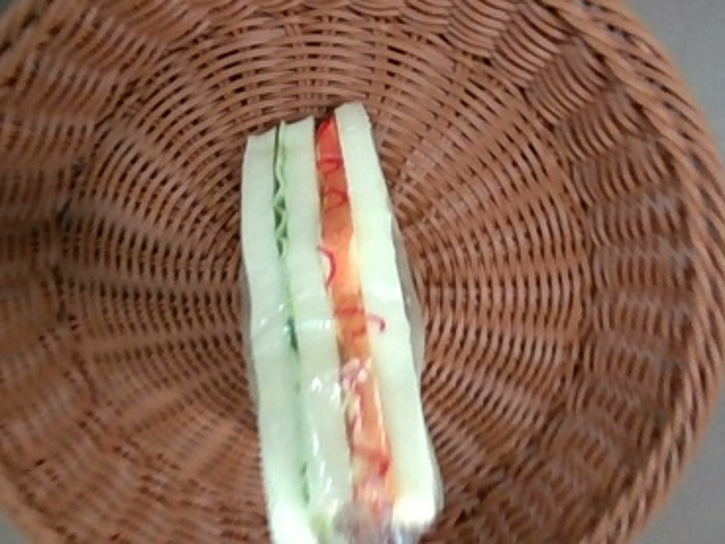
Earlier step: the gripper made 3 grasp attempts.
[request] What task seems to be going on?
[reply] A wrapped sandwich is being placed into or picked out of a woven basket.
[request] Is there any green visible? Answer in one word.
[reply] Yes
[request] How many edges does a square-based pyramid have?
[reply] A square-based pyramid has eight edges.
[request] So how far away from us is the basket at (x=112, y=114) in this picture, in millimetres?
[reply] 294
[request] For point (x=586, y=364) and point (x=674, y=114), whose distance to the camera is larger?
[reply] point (x=586, y=364)
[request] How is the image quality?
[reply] Slightly blurry, with bright highlights
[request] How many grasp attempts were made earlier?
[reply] The gripper made 3 grasp attempts earlier.
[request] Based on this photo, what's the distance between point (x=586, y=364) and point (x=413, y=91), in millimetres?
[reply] 132
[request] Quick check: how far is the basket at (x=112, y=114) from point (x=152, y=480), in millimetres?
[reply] 151
